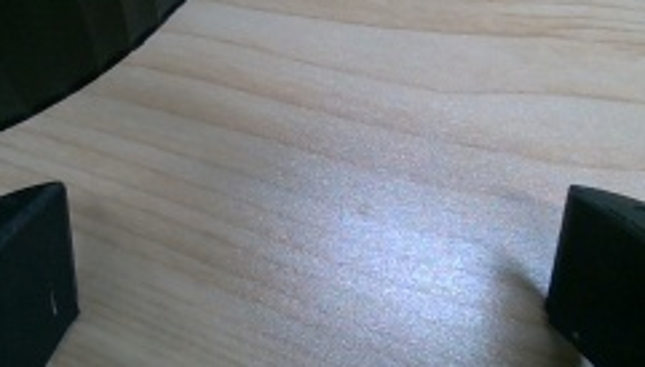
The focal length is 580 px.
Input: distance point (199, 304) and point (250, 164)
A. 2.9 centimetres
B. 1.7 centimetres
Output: A. 2.9 centimetres
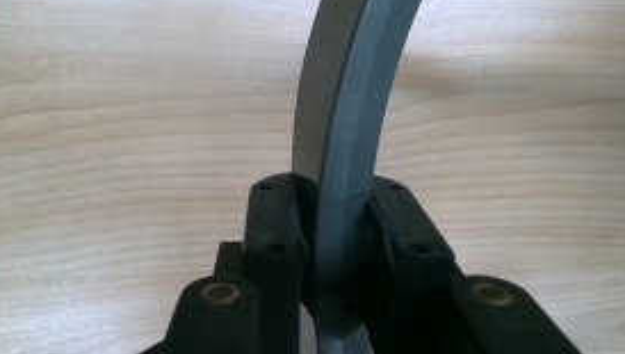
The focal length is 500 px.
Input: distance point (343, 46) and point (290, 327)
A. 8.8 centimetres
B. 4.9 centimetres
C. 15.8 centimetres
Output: B. 4.9 centimetres
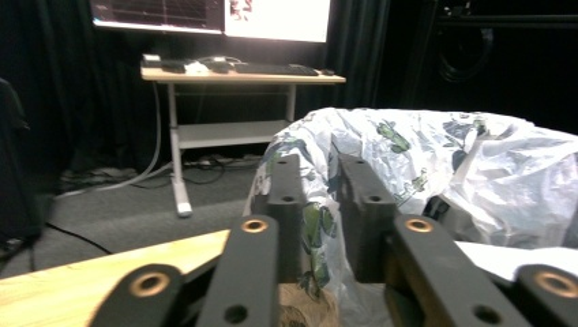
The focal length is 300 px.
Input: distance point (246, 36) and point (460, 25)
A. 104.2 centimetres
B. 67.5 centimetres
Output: A. 104.2 centimetres
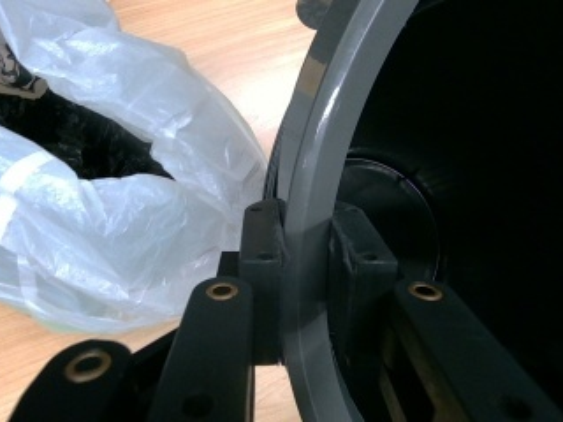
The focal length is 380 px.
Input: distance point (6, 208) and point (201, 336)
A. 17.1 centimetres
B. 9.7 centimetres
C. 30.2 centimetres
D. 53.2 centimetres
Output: A. 17.1 centimetres
